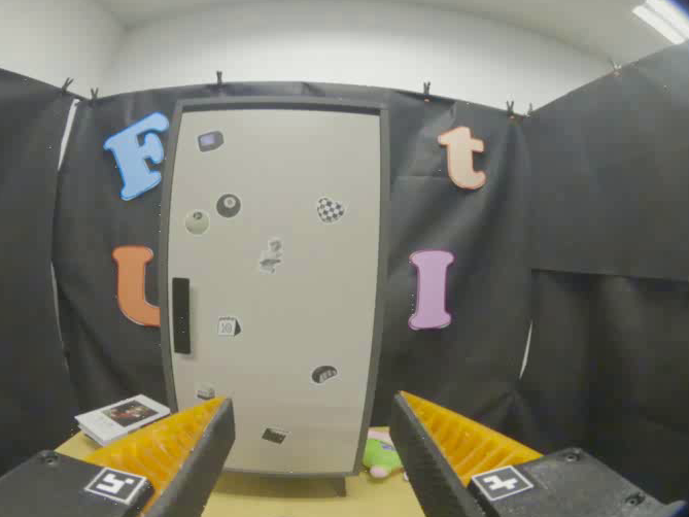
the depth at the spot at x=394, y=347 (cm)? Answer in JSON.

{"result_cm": 114.2}

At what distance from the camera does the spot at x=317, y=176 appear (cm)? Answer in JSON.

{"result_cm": 53.3}

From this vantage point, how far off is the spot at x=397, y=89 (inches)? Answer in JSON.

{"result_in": 43.4}

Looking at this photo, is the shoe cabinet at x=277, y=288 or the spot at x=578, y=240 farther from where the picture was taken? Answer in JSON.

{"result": "spot at x=578, y=240"}

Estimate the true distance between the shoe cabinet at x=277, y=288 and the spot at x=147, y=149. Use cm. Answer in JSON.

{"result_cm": 91.8}

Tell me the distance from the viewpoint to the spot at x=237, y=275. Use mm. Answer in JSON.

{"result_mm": 522}

